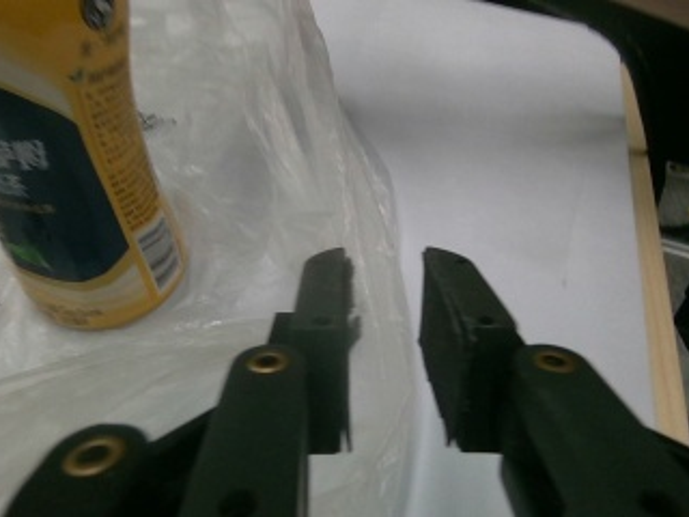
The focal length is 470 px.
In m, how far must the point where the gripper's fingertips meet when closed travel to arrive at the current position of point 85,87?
0.090

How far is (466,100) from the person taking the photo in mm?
326

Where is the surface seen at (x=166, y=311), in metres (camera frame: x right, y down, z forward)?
(-0.071, 0.021, 0.185)

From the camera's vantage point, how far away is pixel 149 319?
0.181 m

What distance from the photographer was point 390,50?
362 millimetres

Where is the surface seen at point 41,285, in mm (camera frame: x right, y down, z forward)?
(-104, 9, 158)

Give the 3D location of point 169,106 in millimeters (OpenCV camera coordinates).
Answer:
(-104, -90, 276)

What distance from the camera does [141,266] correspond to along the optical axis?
166 mm

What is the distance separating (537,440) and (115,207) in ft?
0.443

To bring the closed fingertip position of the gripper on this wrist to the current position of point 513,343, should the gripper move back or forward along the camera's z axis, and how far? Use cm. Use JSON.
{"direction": "back", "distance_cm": 3.6}

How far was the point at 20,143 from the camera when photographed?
0.382 ft

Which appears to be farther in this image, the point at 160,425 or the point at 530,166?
the point at 530,166

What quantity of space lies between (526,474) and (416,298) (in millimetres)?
138

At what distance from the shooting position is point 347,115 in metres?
0.296

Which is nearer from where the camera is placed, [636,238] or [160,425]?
[160,425]

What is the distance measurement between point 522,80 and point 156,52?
268 mm

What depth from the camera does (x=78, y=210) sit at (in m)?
0.138

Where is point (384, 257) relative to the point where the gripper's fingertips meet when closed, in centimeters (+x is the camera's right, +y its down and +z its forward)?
(1.0, -0.8, 10.4)

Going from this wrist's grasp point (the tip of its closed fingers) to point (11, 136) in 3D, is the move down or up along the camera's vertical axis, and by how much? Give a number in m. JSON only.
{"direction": "up", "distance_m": 0.038}

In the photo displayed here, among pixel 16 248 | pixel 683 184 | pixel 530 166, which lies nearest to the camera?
pixel 16 248

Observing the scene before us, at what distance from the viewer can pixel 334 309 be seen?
84 millimetres

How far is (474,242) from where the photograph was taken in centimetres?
23.2

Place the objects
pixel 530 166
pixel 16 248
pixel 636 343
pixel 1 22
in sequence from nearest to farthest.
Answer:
pixel 1 22
pixel 16 248
pixel 636 343
pixel 530 166

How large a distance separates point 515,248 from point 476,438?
0.547 ft

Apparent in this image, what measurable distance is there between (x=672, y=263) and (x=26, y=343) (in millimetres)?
1524

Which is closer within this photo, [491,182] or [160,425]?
[160,425]

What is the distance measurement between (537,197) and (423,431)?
0.156 m
